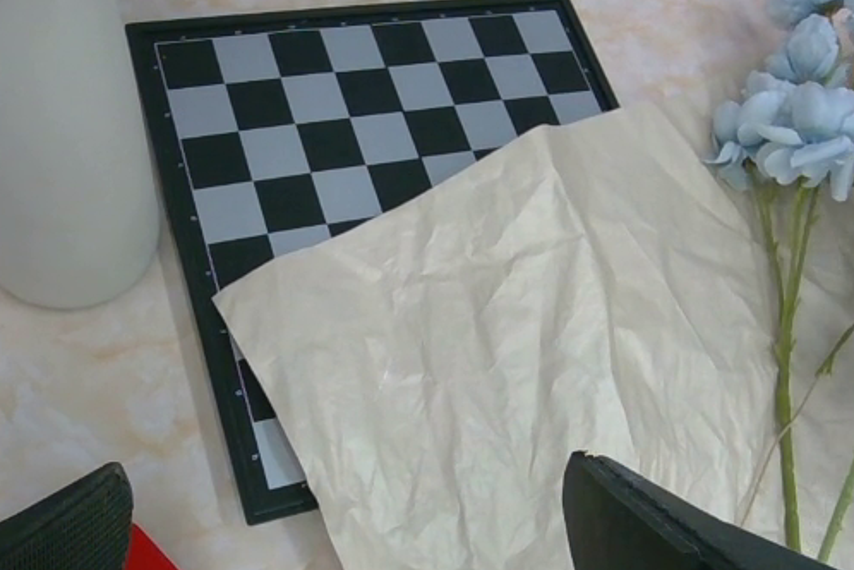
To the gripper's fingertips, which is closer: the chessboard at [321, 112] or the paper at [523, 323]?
The paper.

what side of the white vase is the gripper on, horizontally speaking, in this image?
Right.

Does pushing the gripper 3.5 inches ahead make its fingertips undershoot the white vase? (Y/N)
Y.

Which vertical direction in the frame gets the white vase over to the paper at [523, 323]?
Down.

